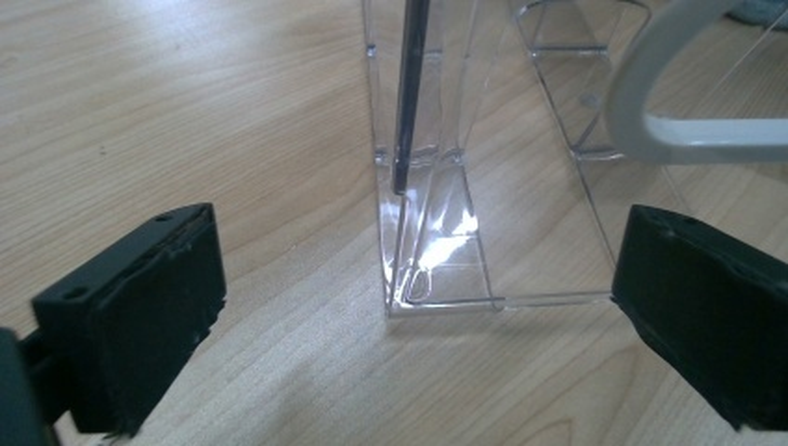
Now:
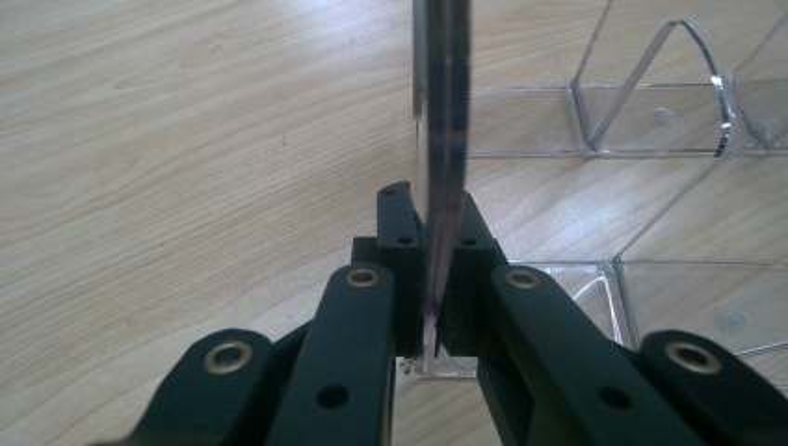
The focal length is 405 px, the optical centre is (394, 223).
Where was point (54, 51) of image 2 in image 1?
out of view
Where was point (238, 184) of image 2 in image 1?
[44, 203]
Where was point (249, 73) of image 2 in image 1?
[54, 85]
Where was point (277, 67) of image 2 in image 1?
[90, 77]
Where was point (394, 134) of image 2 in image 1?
[229, 130]
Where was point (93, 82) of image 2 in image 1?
out of view
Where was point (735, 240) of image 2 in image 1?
[550, 182]
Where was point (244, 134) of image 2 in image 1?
[50, 149]
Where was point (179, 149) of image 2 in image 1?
out of view
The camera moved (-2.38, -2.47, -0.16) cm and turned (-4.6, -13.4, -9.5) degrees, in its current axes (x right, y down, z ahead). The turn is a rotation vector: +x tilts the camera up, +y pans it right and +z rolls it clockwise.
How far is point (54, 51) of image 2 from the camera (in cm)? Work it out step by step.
Same point in image 1: out of view, so can't triangulate
Estimated depth ≈ 25.2 cm
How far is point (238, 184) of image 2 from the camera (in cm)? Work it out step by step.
Same point in image 1: (44, 203)
Lens distortion: small
With the camera's turn undone = (44, 203) rotated by (4.6, 13.4, 9.5) degrees = (190, 133)
Shift in y = 133 − 184 = -51 px
Pixels from centre = 133 − 223 = -90 px
Depth = (focal length × move down − pixels from centre × move ahead) ÷ shift = (405 × (-2.47) − (-90) × (-0.16)) ÷ (-51) = (-1000.35 − 14.4) ÷ (-51) = -1014.75 ÷ (-51) = 19.9 cm
